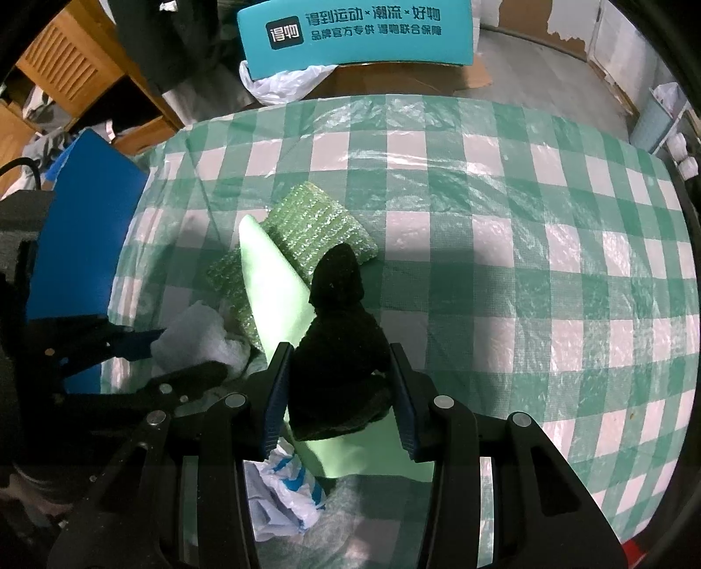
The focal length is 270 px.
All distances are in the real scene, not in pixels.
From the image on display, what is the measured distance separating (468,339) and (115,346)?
21.7cm

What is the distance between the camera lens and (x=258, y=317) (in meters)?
0.156

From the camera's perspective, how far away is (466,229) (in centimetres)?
16.4

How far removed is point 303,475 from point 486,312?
5.77 inches

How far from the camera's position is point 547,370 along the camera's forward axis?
0.131 metres

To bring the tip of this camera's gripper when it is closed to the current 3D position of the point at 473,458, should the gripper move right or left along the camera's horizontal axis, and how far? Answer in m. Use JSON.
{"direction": "right", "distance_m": 0.032}

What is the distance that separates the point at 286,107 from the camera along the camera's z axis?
0.661 ft

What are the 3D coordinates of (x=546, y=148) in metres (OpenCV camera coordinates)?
(0.168, -0.109, 0.150)

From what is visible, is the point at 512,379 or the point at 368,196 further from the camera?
the point at 368,196

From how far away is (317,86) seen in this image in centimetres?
34.9

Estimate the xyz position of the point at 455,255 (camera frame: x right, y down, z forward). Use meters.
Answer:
(0.075, -0.018, 0.163)

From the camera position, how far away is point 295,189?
7.25 inches

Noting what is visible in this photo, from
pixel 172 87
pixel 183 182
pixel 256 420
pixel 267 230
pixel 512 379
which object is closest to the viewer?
pixel 256 420

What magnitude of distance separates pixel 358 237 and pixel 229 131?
171mm

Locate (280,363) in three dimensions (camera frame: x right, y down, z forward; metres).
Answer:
(-0.023, 0.031, 0.100)

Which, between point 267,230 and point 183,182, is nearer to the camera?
point 267,230

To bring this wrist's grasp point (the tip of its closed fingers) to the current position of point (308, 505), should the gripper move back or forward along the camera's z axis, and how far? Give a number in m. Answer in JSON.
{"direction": "back", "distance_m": 0.022}

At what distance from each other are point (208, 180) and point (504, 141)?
0.254 meters

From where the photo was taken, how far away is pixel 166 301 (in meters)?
0.191

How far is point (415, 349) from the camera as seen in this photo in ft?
0.514

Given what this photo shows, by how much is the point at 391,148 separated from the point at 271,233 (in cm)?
10.9

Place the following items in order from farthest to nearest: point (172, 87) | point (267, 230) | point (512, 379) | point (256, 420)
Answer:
point (172, 87), point (267, 230), point (512, 379), point (256, 420)

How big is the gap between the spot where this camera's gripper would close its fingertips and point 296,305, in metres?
0.044

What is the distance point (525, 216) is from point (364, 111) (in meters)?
0.148

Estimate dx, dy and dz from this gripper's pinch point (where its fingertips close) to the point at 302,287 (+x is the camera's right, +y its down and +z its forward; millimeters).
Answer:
(-22, -34, 29)

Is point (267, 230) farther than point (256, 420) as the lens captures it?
Yes

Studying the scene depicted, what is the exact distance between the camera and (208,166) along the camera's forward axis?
21.6 centimetres
